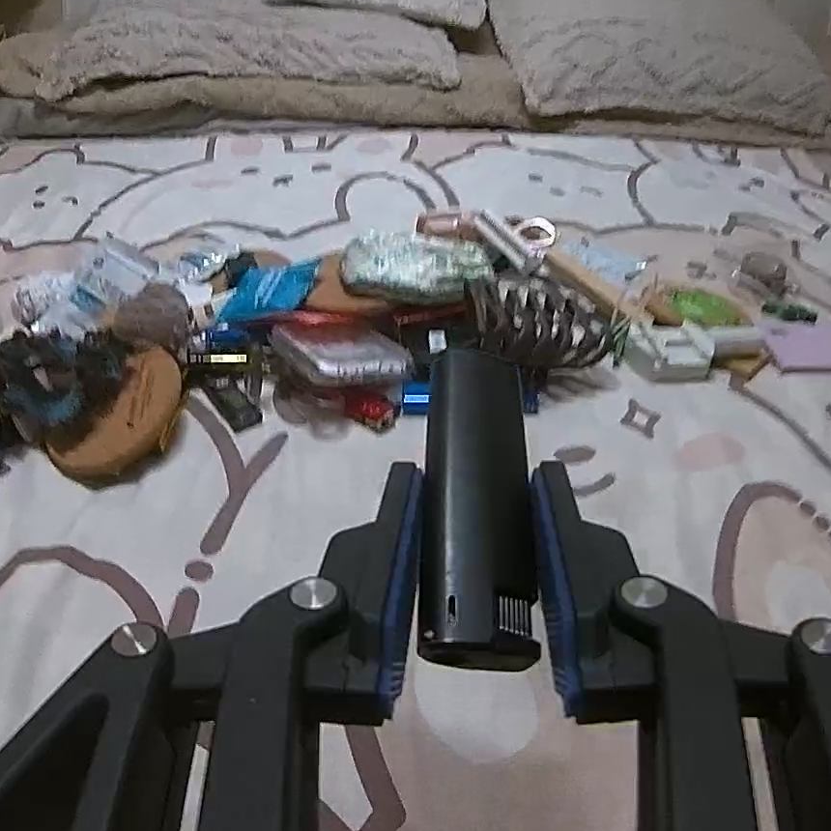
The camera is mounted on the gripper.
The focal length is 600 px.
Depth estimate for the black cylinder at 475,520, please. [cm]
10.6 cm.
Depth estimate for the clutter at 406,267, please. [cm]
39.8 cm.
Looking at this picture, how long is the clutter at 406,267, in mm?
106 mm.
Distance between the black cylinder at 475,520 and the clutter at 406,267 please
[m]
0.306 m.
